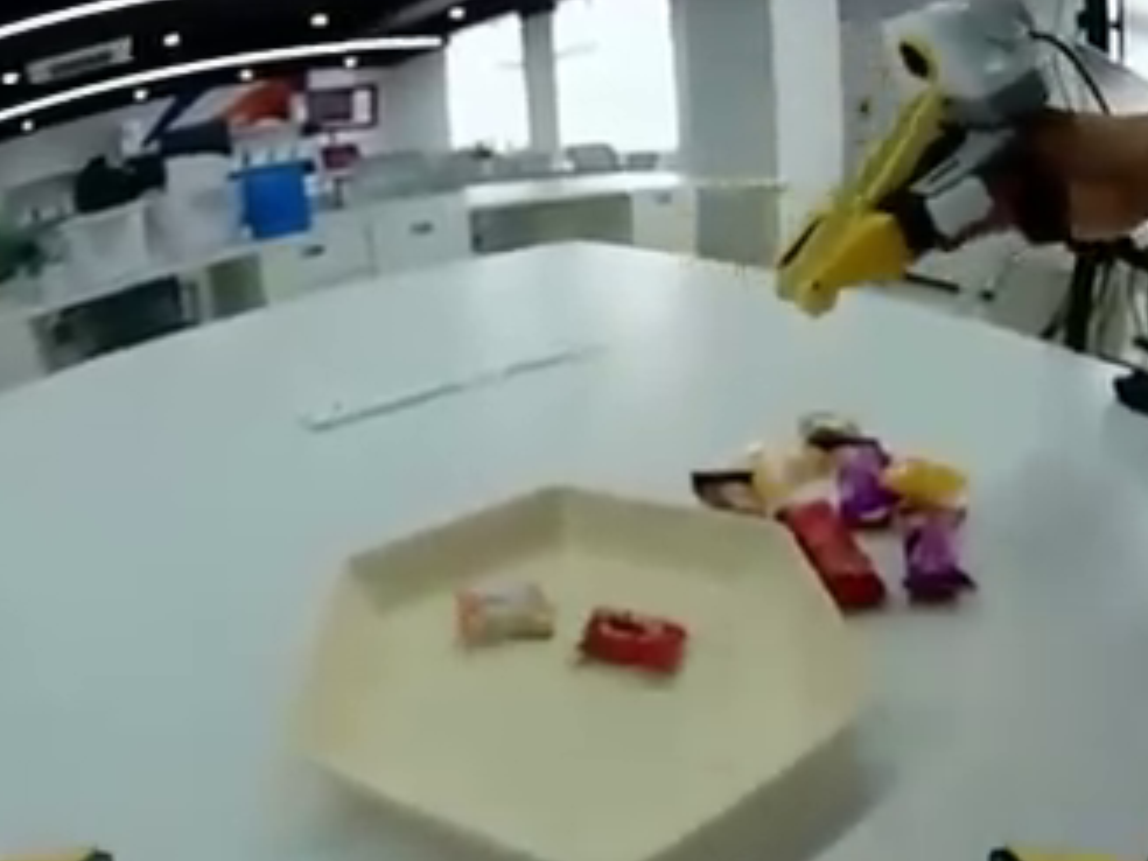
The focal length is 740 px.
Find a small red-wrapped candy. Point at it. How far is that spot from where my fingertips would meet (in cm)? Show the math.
Where the fingertips would meet: at (531, 827), depth ≈ 12.4 cm
Small red-wrapped candy: at (621, 638), depth ≈ 28.7 cm
Forward = object depth − fingertip depth = 28.7 − 12.4 = 16.3 cm
Right of the fingertips ≈ 3.2 cm
Down from the fingertips ≈ -1.3 cm
Distance = √(forward² + right² + down²) = √(16.3² + 3.2² + (-1.3)²) = 16.7 cm
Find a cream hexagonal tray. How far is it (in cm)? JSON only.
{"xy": [565, 761], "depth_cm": 24.8}
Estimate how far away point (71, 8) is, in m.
3.25
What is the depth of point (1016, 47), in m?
0.25
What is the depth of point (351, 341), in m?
0.80
